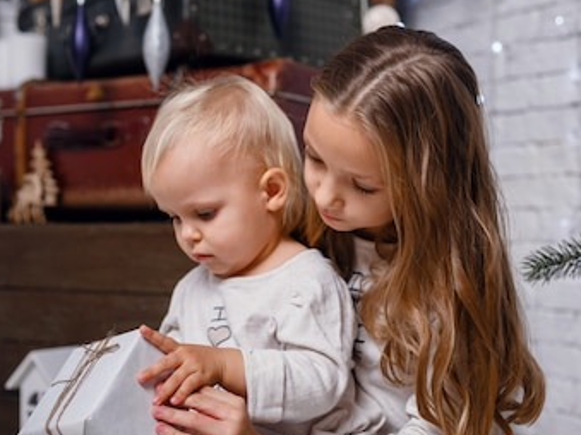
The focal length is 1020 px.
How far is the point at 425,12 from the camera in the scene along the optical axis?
7.89ft

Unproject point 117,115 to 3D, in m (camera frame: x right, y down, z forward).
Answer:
(-0.32, -0.19, 1.95)

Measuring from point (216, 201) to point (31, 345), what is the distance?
0.95 metres

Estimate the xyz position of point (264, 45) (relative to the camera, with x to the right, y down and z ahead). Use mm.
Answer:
(-49, -334, 2003)

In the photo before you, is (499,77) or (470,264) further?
(499,77)

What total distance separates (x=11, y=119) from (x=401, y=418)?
4.15ft

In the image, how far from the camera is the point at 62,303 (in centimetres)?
191

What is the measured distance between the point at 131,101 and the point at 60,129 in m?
0.18

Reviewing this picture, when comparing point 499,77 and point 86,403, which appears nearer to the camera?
point 86,403

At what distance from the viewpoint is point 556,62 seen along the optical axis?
6.81 ft

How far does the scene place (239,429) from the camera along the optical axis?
3.24 feet

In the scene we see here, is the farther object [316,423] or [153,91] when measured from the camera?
[153,91]

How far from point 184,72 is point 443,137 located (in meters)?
0.87

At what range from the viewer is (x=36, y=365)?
5.71 feet

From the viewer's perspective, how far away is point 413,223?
1068 mm

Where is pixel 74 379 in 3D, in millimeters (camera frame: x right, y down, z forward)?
(-221, 167, 1066)

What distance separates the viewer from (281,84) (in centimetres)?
173

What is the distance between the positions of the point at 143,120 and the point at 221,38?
0.71 feet

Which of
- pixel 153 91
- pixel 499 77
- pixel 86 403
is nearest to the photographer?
pixel 86 403

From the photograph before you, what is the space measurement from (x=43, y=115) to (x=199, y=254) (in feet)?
3.31

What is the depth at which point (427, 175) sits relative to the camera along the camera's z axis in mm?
1064

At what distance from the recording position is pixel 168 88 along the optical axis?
1.86 meters

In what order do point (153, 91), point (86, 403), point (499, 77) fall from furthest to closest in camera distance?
point (499, 77) → point (153, 91) → point (86, 403)
